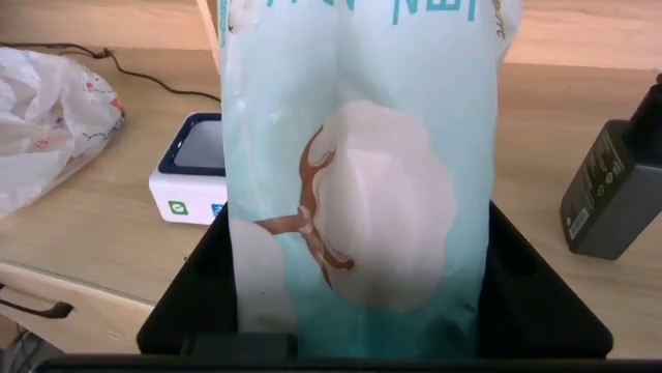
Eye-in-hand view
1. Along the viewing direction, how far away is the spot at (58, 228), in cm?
About 37.3 cm from the camera.
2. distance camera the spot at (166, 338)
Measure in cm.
It's roughly 6.7 cm from the lens.
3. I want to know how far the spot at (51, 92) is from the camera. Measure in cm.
It's about 50.4 cm away.
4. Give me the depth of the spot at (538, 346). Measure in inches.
Somewhere near 2.5 in.
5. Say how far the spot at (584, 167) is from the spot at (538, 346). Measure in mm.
Straight line: 291 mm.
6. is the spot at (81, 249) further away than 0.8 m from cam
No.
